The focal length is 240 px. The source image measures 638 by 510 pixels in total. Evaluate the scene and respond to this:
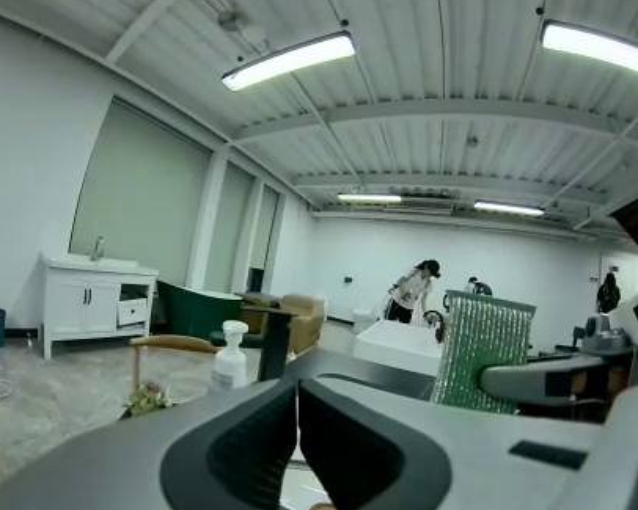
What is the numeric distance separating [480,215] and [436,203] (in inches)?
40.28

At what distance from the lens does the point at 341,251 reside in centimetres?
537.7

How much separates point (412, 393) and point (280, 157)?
4.168 meters

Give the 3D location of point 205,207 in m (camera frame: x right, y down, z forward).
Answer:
(-1.604, -0.686, 3.097)

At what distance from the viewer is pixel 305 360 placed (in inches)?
26.98

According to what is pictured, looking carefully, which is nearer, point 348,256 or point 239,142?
point 239,142

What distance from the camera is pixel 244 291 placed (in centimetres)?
399.1

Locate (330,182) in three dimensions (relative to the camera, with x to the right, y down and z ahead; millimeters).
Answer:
(235, -1381, 4434)

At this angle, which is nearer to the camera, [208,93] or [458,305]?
[458,305]

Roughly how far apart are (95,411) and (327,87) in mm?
3351

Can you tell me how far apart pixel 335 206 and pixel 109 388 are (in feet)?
16.306

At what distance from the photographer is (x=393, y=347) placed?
5.988 ft

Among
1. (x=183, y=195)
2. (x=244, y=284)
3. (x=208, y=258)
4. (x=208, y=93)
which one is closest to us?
(x=208, y=93)

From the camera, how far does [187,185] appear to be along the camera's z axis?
9.524 feet

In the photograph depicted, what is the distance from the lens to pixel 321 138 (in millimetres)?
3292

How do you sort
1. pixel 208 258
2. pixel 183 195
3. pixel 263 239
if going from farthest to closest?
pixel 263 239
pixel 208 258
pixel 183 195

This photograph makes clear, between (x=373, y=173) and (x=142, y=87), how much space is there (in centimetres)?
370.2

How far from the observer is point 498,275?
4232 millimetres

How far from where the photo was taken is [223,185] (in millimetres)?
3536

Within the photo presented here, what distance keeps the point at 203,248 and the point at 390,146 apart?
3.049 metres

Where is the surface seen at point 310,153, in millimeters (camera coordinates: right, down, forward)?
(-124, -1691, 3752)

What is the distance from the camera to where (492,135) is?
8.065 ft
